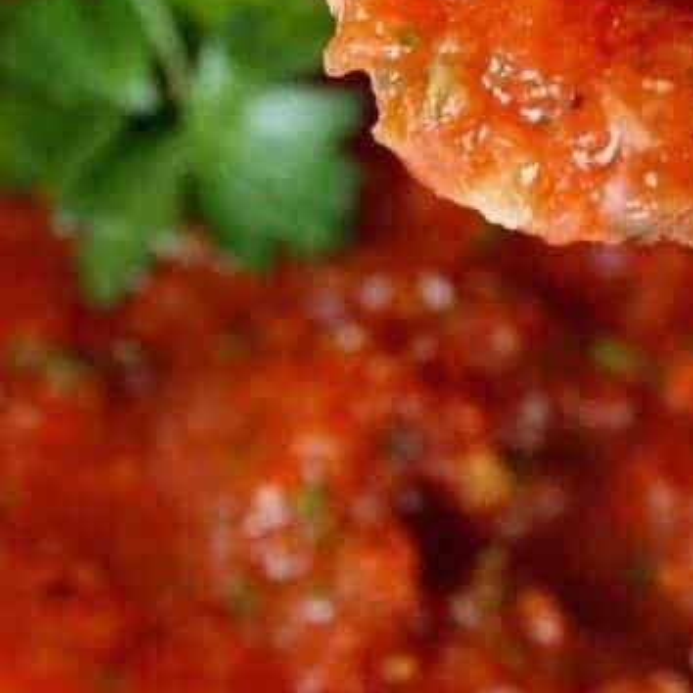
Prompt: Tell me how far into the scene the spot at pixel (12, 94) sits, measured from the camera.
Response: Approximately 0.370 meters.

Prompt: What's the depth of the cilantro leaf located at (271, 161) in this frame?
Response: Approximately 0.365 meters.

Prompt: Give the depth of the spot at pixel (145, 132) relative to the camera.
Response: Approximately 0.373 meters.

